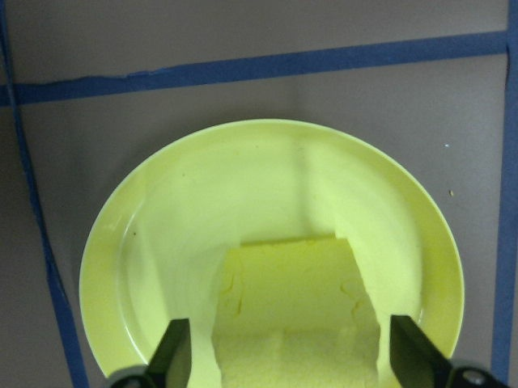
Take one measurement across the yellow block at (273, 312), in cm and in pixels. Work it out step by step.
True size: about 6.1 cm
Opposite edges: (217, 312), (374, 312)
Apparent size = 374 - 217 = 157 px
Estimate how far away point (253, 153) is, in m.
0.18
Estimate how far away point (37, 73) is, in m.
0.18
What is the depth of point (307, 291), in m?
0.15
